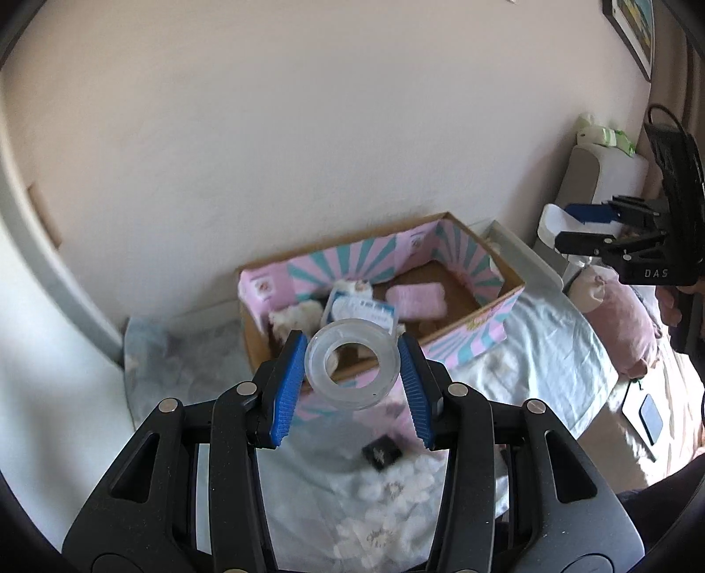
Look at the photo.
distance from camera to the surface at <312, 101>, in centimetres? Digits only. 22.1
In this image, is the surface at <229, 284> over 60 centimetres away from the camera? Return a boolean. False
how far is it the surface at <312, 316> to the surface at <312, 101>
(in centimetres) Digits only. 24.5
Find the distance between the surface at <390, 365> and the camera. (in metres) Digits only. 0.129
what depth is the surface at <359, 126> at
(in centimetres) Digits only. 26.0
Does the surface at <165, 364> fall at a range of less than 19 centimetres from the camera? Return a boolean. False
